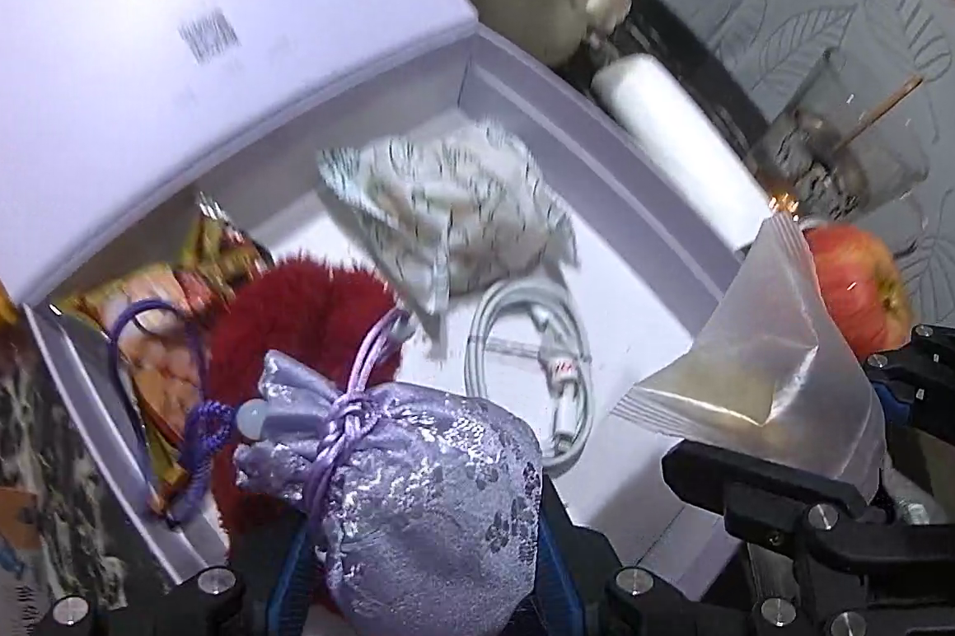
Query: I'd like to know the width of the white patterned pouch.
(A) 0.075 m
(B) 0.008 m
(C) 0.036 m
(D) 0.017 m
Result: (A)
